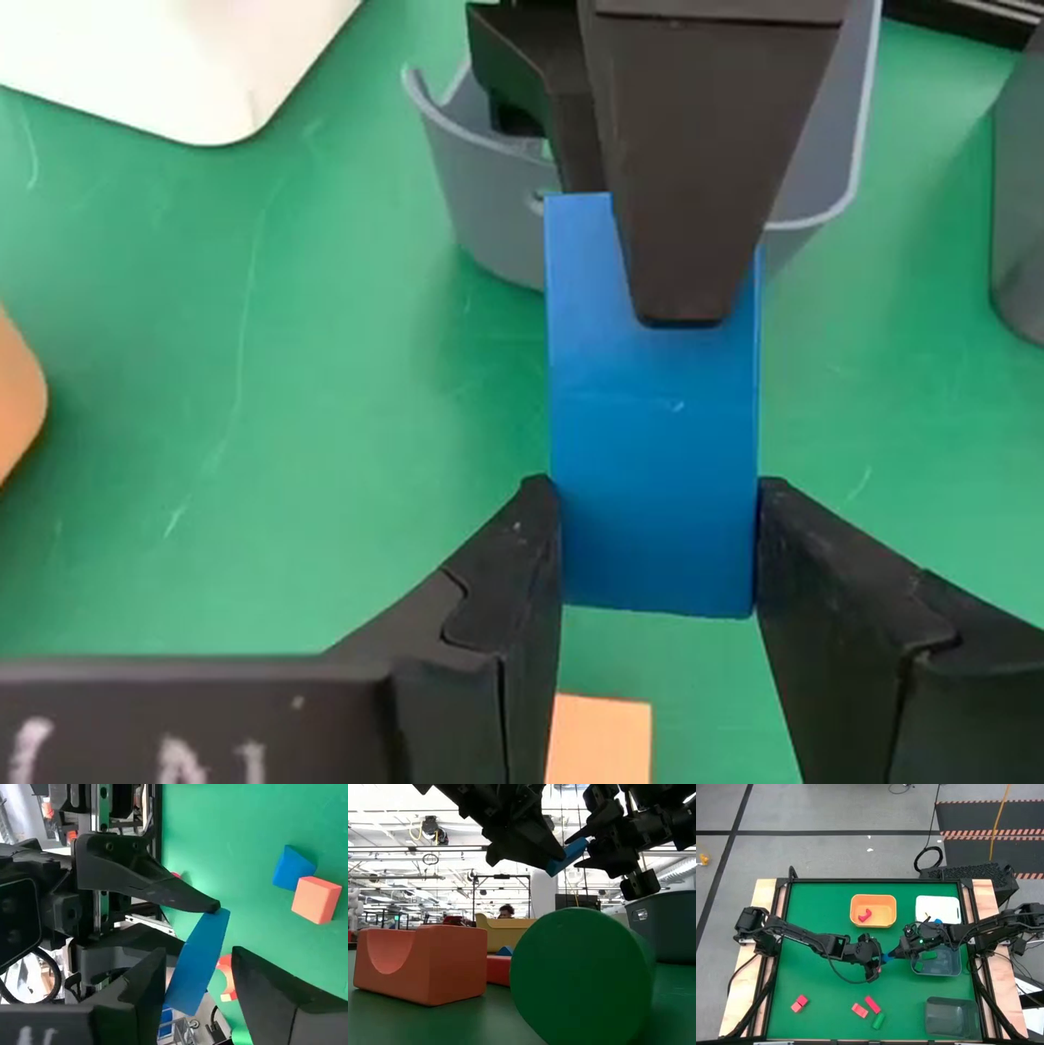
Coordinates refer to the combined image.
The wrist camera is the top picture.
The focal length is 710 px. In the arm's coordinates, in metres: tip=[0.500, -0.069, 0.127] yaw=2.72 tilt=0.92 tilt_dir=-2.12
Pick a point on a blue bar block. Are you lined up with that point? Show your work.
Blue bar block: pixel (646, 436)
Spot straight below the gripper: (648, 522)
Offset right in the image ≈ -0.004 m
Offset up in the image ≈ 0.005 m
Image right, in the arm's axes = (cos(yaw), sin(yaw)) = (cos(2.72), sin(2.72)) = (-0.912, 0.409)
Image up, in the arm's axes = (-sin(yaw), cos(yaw)) = (-0.409, -0.912)
Move = offset right * image right + offset up * image up = -0.004 * (-0.912, 0.409) + 0.005 * (-0.409, -0.912) = (0.002, -0.006) m
New position = tip + move = (0.500, -0.069) + (0.002, -0.006) = (0.502, -0.075) m
Length of the move = sqrt(0.002^2 + (-0.006)^2) = 0.006 m
Lined up (within 0.02 m)? 0.006 < 0.02, so yes
